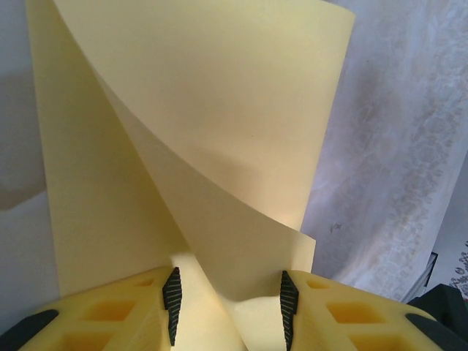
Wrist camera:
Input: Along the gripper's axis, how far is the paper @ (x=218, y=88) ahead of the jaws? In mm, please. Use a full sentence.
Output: The forward offset of the paper from the gripper's fingertips along the approach axis is 17 mm.
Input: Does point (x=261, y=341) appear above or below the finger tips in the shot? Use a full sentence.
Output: Point (x=261, y=341) appears below the finger tips in the shot.
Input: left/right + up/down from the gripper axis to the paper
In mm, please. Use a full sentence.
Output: To point right at the paper, I need to shift 4 mm to the left and 59 mm up.
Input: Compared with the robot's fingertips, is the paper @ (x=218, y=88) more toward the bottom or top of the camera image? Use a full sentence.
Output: The paper @ (x=218, y=88) is nearer the top of the camera image than the robot's fingertips.
